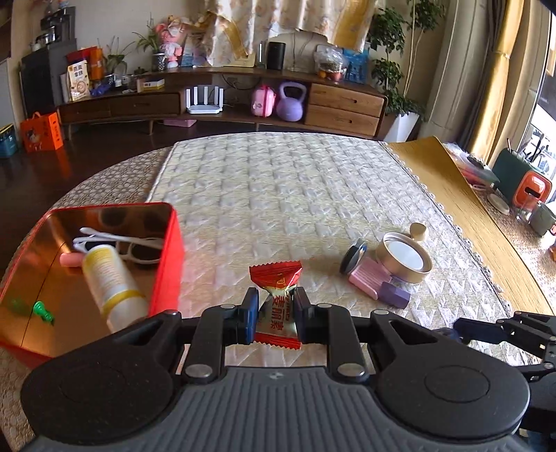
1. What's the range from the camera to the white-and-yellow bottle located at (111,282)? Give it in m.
0.187 m
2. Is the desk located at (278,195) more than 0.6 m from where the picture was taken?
no
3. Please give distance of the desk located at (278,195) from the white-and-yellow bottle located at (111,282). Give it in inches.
10.7 in
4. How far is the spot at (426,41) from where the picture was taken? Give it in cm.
122.0 cm
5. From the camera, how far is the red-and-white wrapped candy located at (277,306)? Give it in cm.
13.9 cm
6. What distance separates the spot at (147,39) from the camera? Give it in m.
1.303 m
